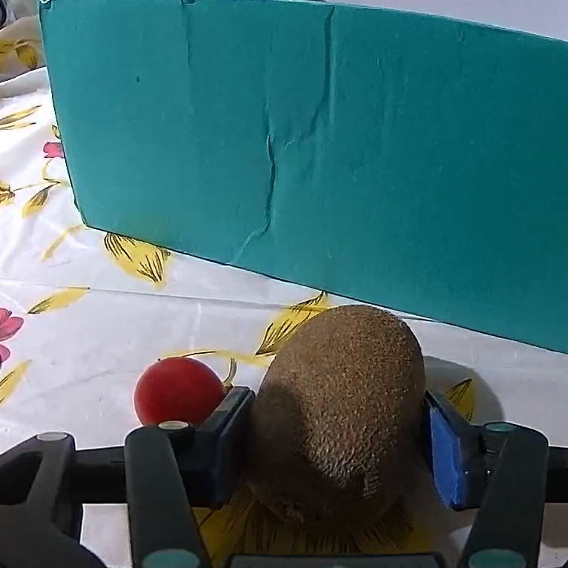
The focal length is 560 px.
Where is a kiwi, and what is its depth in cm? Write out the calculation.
Pixel: (337, 407)
Opposite edges: (250, 411), (419, 425)
Size in the image = √((419 - 250)² + (425 - 411)²) = 170 px
Physical size ≈ 3.8 cm
Depth = focal length × physical size / size in the image = 560 × 3.8 / 170 = 12.5 cm
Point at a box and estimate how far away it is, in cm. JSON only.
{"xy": [531, 153], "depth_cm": 15.0}
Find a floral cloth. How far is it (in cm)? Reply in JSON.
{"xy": [81, 337], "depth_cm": 19.0}
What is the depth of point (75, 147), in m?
0.214
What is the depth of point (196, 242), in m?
0.221
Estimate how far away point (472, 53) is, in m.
0.138
